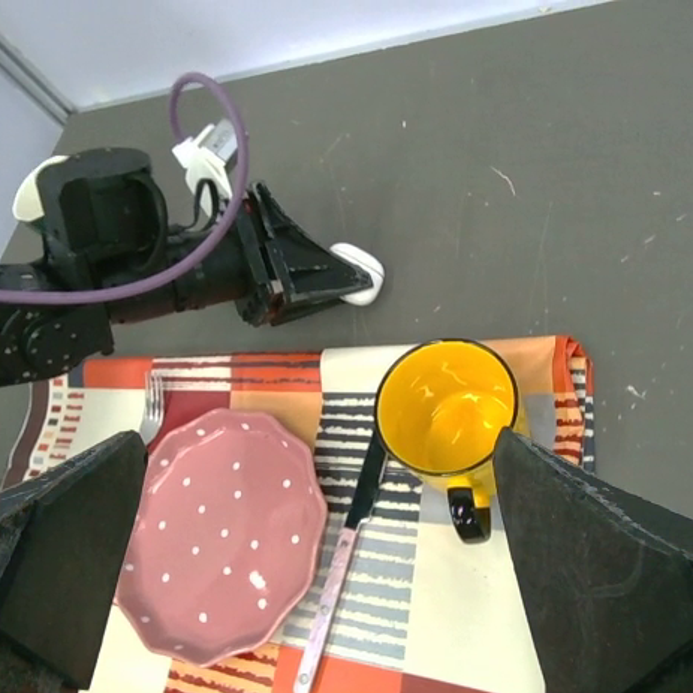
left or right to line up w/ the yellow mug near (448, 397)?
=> Right.
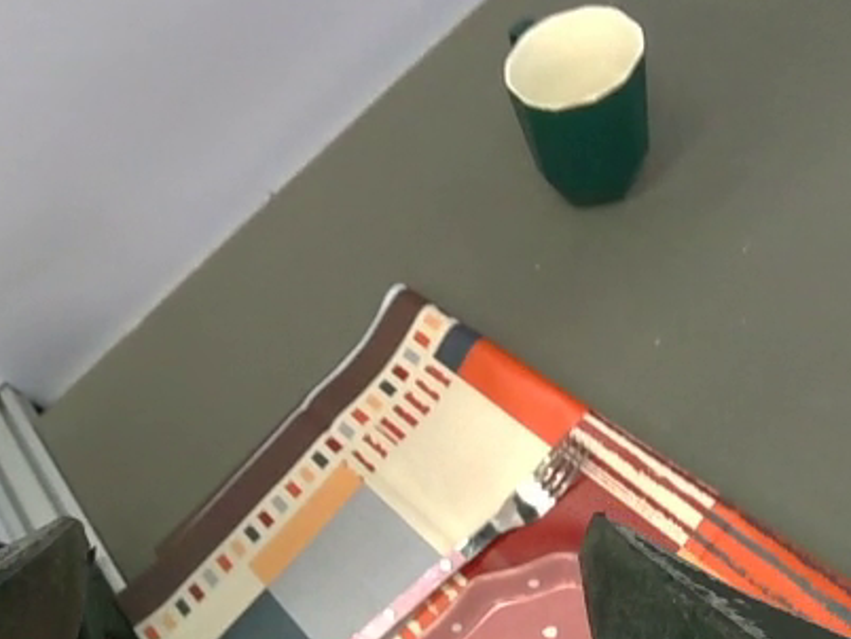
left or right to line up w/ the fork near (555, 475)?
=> Right.
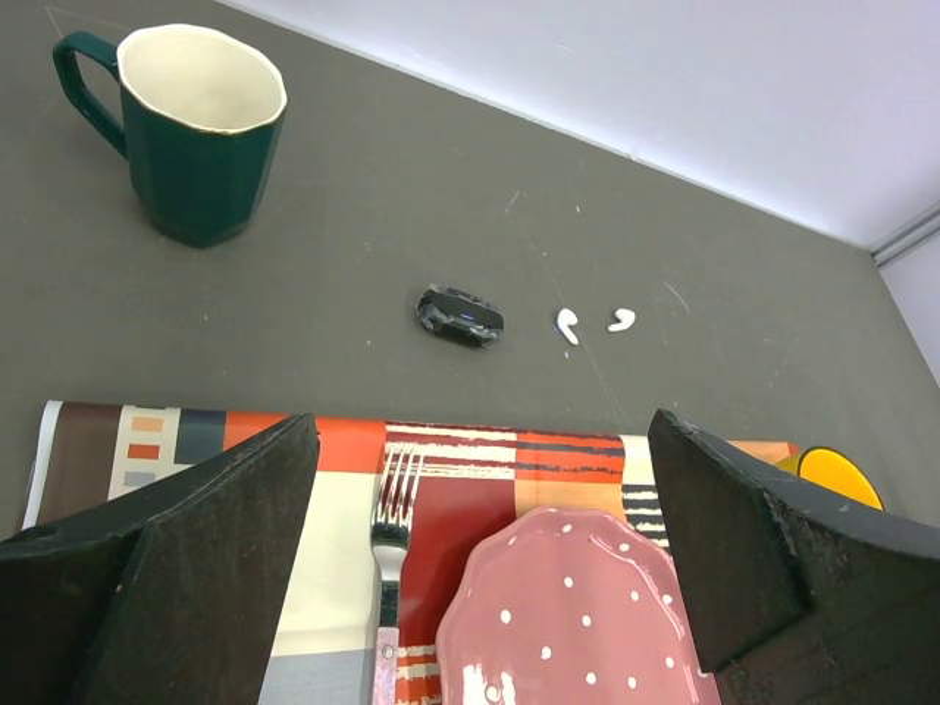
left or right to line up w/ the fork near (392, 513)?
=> Left.
